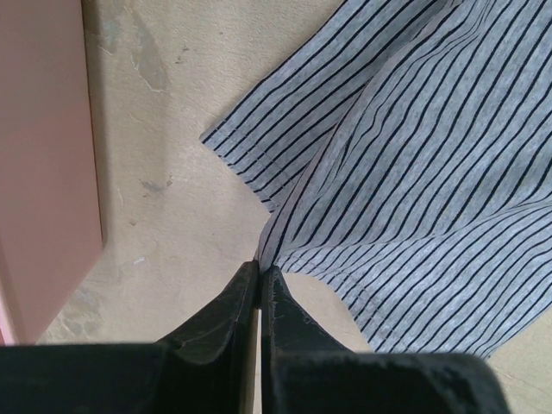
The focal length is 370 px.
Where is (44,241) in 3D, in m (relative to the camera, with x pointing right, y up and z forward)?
(-0.100, -0.015, 0.160)

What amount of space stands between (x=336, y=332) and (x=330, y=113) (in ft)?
0.464

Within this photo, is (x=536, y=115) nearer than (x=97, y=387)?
No

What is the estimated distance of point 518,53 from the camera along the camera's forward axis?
0.462ft

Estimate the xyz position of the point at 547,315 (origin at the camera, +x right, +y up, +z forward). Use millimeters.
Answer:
(156, -62, 209)

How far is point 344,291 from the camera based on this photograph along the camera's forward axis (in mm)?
215

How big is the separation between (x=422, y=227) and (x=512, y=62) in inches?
3.04

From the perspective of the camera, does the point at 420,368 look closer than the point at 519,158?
Yes

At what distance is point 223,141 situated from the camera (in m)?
0.183

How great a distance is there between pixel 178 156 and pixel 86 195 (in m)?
0.050

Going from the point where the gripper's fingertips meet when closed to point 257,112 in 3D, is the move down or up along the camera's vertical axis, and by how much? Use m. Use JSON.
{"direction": "up", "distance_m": 0.069}

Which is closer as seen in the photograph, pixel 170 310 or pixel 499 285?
pixel 499 285

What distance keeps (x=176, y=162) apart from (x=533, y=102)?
16.2 cm

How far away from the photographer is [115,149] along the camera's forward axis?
0.194 metres

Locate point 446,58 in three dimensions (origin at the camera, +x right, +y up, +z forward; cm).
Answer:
(6.6, 5.8, 14.4)

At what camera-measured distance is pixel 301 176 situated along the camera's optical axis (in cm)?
16.9

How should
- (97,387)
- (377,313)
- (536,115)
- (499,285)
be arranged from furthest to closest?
(377,313), (499,285), (536,115), (97,387)

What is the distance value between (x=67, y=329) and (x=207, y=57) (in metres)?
0.221

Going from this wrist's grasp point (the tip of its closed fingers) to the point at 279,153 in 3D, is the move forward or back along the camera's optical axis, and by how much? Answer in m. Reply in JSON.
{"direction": "forward", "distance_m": 0.031}

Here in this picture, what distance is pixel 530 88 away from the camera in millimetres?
145

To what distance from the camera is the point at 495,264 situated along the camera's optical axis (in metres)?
0.184

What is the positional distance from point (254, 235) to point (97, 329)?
146 mm

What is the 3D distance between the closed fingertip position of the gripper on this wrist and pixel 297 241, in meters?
0.037

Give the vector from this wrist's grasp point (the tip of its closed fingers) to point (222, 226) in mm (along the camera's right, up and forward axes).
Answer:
(-24, 14, 60)

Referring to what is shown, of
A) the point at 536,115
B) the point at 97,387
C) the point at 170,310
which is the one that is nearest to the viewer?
the point at 97,387

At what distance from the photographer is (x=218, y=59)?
16.6cm

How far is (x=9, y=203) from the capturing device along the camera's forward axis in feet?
0.440
